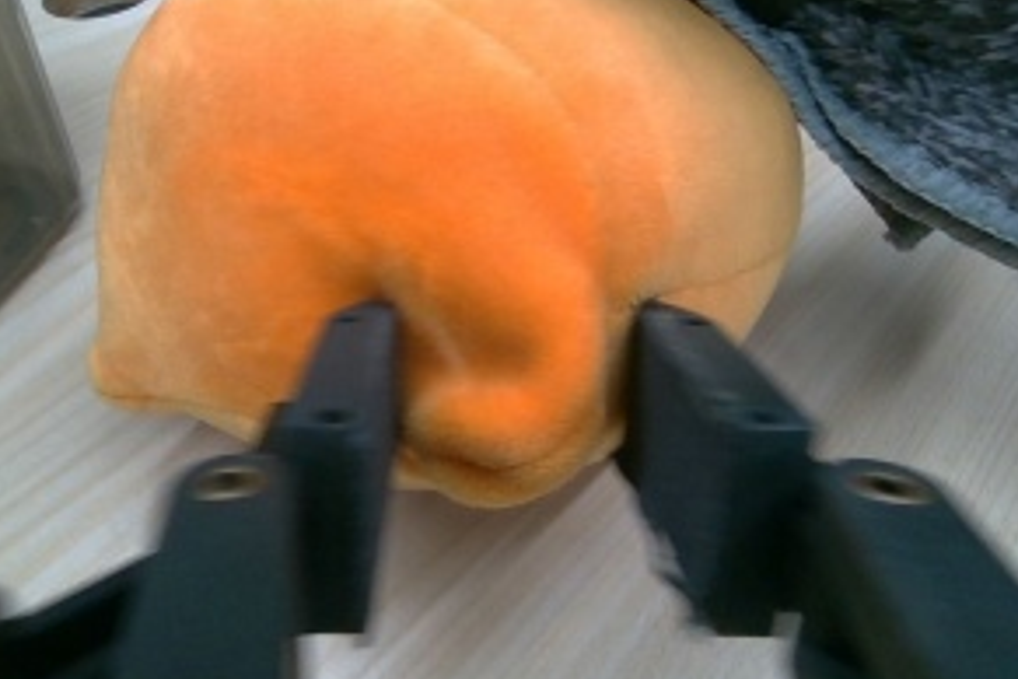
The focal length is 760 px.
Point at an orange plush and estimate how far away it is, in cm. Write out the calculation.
Position in the image: (442, 124)
Opposite edges: (115, 96), (770, 287)
Size in the image = sqrt((770 - 115)**2 + (287 - 96)**2) = 682 px
Physical size ~ 10.7 cm
Depth = focal length * physical size / size in the image = 760 * 10.7 / 682 = 11.9 cm
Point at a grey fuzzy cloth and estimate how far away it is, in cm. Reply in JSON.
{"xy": [977, 64], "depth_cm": 12.1}
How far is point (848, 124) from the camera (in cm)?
12.6
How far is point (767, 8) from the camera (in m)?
0.13
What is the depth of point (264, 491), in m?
0.07
